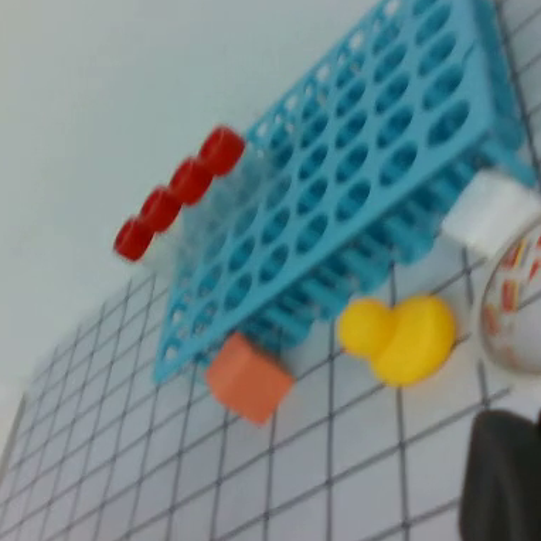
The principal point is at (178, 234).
Where would the yellow duck be in the camera's coordinate system (x right, y down, z forward)? Give x, y, z in centimetres.

(10.7, 4.8, 40.6)

